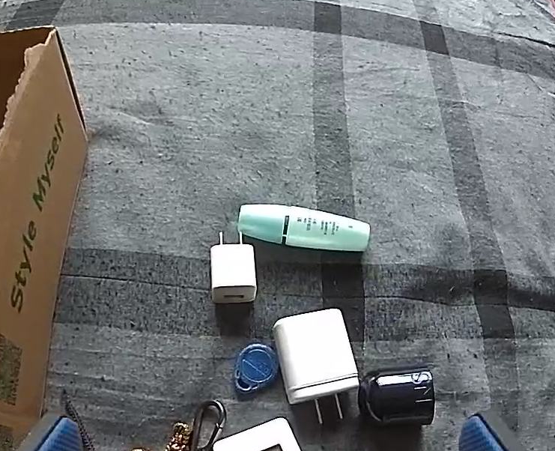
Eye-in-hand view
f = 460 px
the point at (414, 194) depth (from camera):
35.0 cm
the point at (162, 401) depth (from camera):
26.1 cm
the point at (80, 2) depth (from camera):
42.8 cm
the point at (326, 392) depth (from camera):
25.4 cm
